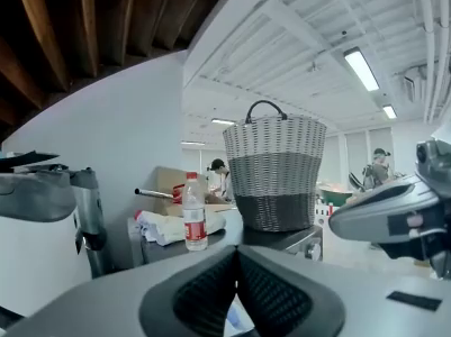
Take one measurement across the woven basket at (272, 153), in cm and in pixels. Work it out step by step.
True size: about 34.7 cm
Edge pixels: (229, 161), (317, 173)
Apparent size = sqrt((317 - 229)^2 + (173 - 161)^2) = 89 px
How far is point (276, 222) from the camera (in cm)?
57.8
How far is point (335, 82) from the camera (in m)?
2.54
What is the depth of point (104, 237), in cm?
95.3
